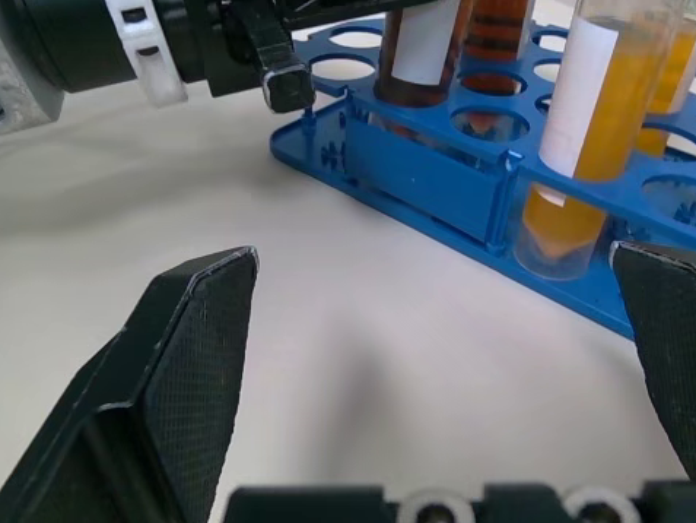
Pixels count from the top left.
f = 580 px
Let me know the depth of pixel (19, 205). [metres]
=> 0.230 metres
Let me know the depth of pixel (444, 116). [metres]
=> 0.202 metres
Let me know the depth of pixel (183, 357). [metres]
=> 0.073 metres
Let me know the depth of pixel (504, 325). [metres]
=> 0.188 metres
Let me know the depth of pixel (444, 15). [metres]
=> 0.183 metres
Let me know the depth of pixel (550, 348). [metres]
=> 0.181 metres
